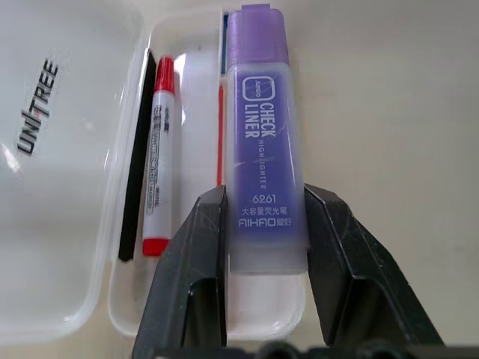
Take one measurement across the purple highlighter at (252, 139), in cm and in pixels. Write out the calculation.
Actual size ≈ 2.4 cm
Edge pixels: (227, 141), (297, 138)
Size in the image = √((297 - 227)² + (141 - 138)²) = 70 px
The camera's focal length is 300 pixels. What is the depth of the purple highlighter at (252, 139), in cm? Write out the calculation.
Depth = focal length · actual size / size in the image = 300 · 2.4 / 70 = 10.3 cm
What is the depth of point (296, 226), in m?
0.086
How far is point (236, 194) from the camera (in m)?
0.092
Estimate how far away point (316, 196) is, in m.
0.087
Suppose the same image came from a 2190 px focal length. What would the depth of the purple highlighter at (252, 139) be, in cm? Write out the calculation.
Depth = focal length · actual size / size in the image = 2190 · 2.4 / 70 = 75.1 cm
